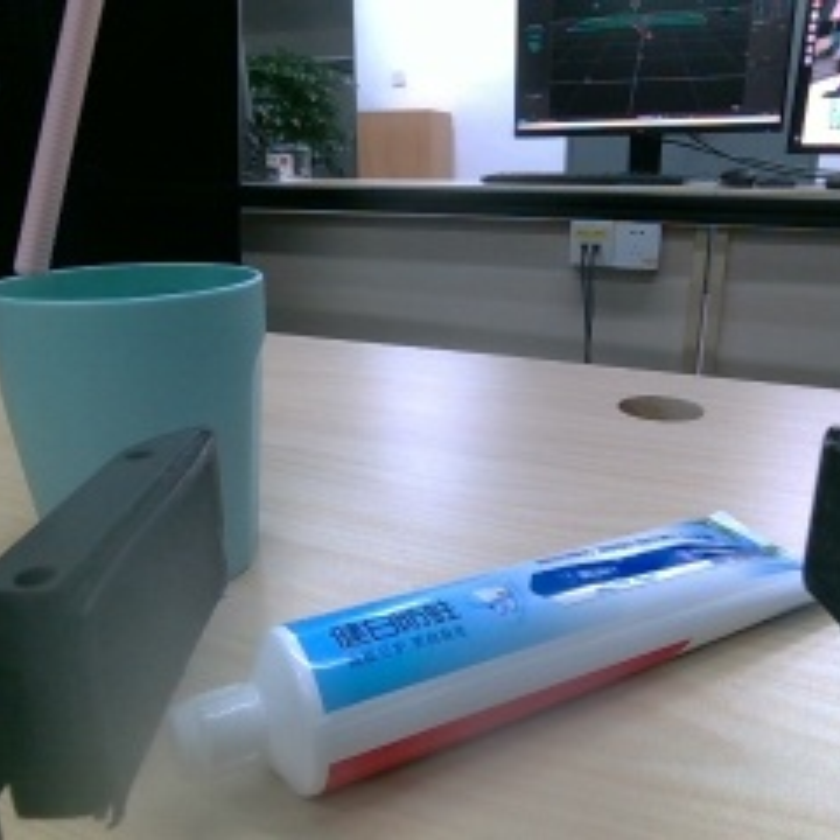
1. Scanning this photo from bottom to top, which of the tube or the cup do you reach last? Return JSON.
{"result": "the cup"}
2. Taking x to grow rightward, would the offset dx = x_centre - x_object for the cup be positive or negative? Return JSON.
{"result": "positive"}
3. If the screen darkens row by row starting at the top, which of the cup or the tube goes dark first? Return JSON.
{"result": "the cup"}
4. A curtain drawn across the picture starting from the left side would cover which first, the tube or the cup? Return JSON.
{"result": "the cup"}
